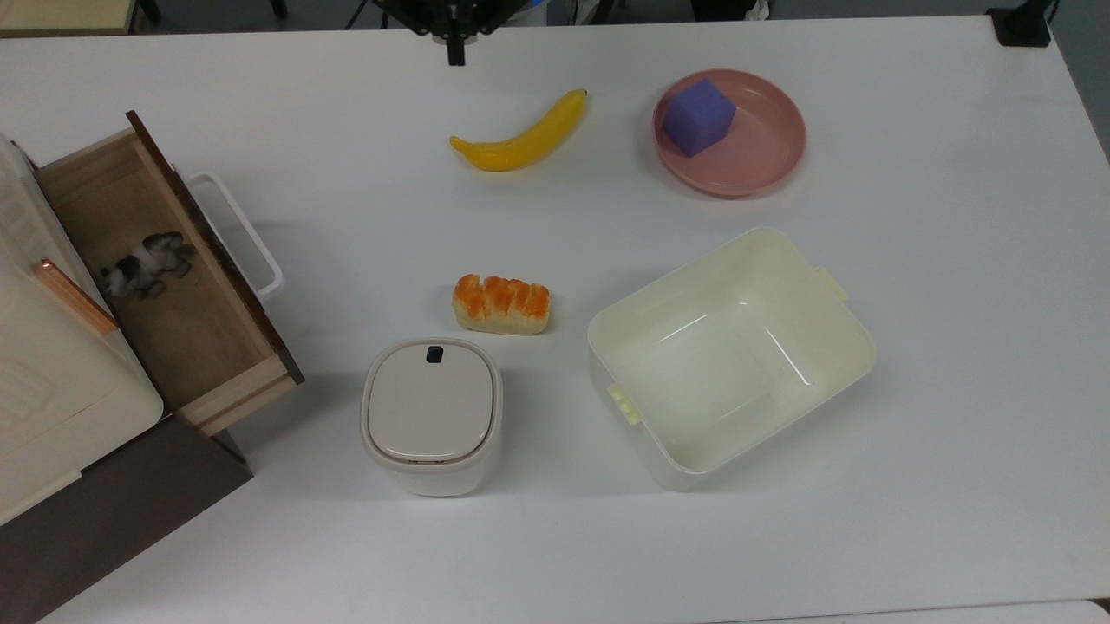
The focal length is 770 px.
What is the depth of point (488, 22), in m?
0.637
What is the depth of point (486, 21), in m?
0.636
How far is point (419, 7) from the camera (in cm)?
64.1
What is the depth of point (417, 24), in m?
0.633
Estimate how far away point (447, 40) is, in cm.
65.6
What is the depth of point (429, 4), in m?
0.605
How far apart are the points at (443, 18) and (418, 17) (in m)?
0.024
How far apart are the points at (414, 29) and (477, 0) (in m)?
0.061
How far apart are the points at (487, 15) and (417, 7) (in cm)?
5.8
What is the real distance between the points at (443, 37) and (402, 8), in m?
0.046
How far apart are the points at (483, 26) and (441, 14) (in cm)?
3.9
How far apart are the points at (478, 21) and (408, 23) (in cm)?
5.7
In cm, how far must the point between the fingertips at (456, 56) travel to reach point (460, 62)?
1.3
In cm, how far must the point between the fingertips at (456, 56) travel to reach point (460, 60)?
1.5
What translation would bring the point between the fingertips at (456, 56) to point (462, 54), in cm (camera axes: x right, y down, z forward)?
0.8, 0.4, -2.0
